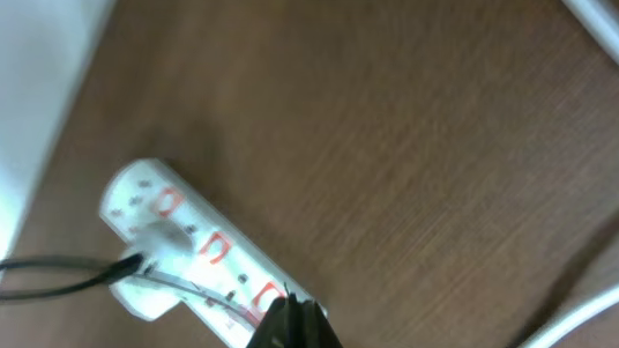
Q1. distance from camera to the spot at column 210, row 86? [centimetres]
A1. 29.7 cm

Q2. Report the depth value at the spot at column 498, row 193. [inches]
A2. 9.0 in

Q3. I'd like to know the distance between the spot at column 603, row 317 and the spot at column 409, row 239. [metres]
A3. 0.115 m

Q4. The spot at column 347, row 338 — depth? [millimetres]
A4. 275 mm

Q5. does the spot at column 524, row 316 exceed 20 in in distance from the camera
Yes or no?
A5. no

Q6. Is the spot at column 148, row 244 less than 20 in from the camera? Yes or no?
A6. yes

